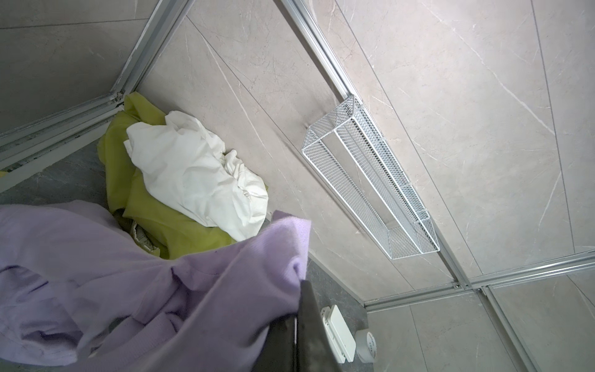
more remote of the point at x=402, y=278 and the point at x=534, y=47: point at x=402, y=278
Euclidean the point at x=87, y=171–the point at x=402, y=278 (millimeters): 1026
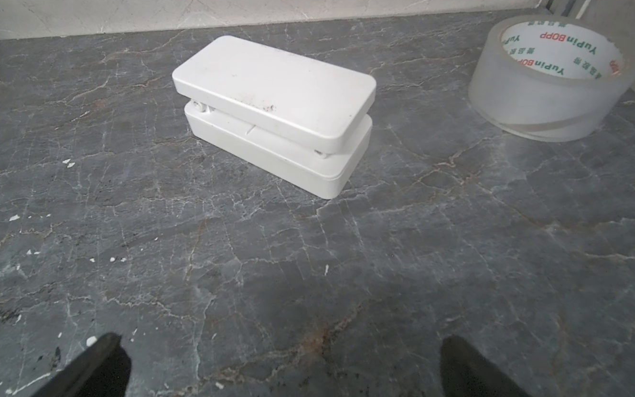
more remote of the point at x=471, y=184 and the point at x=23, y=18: point at x=23, y=18
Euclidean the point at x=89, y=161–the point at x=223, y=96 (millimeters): 136
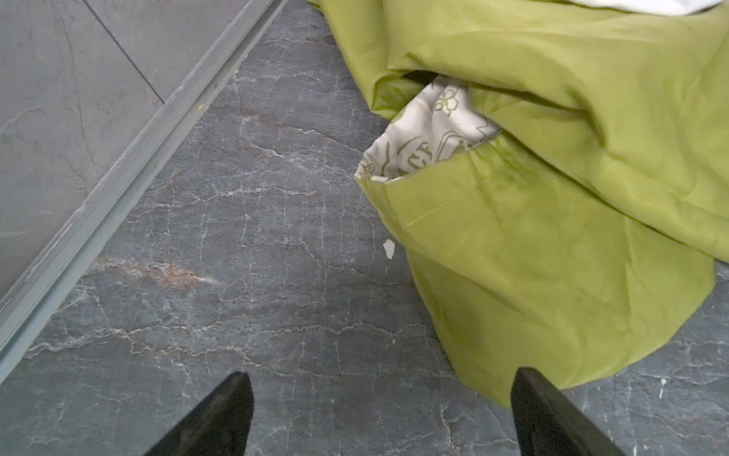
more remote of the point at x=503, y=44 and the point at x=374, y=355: point at x=374, y=355
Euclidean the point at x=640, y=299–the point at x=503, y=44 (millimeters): 108
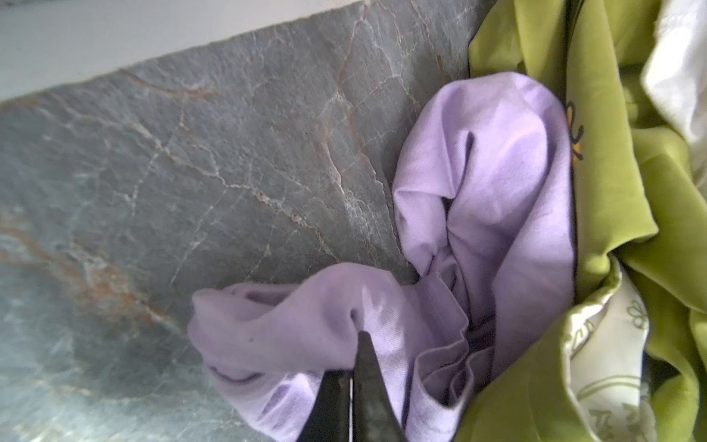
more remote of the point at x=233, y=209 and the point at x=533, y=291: point at x=533, y=291
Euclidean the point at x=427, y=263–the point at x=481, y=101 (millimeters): 86
